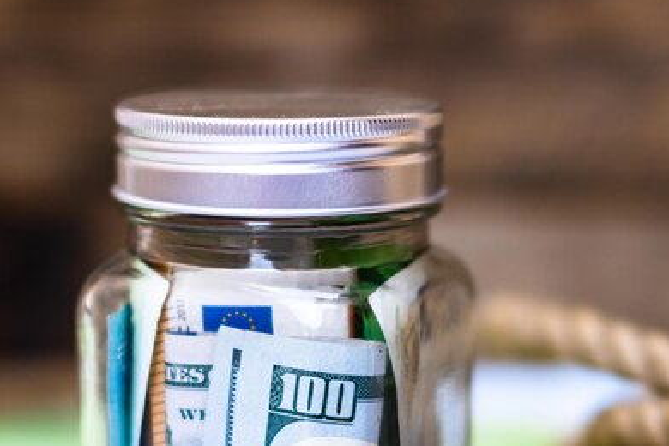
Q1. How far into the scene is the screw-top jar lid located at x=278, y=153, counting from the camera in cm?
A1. Around 39.6cm.

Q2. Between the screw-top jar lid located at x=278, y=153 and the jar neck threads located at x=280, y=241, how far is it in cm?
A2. Straight line: 1.9cm.

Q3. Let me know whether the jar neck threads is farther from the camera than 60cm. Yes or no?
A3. No.

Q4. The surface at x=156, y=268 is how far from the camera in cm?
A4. Around 41.8cm.

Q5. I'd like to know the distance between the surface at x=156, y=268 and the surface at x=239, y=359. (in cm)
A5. They're about 3.0cm apart.

